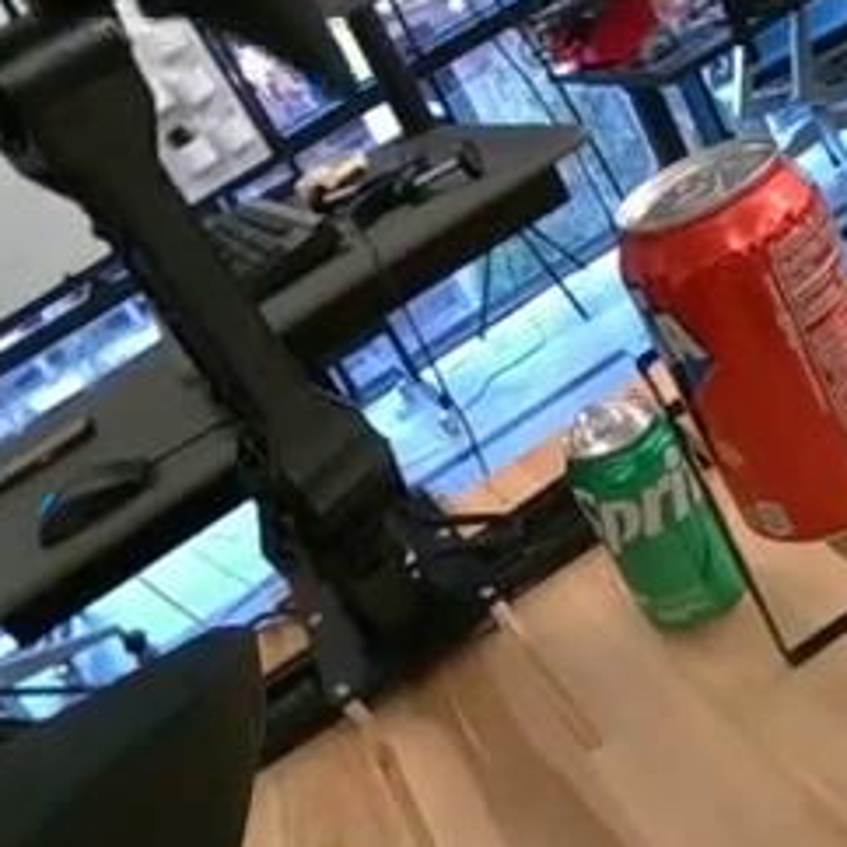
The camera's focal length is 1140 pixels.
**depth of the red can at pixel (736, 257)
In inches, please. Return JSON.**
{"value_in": 12.6}

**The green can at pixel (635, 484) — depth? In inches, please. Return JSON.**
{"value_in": 22.1}

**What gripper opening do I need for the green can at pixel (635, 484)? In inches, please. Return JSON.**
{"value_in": 2.3}

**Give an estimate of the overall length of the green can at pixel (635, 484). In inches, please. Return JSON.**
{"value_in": 5.1}

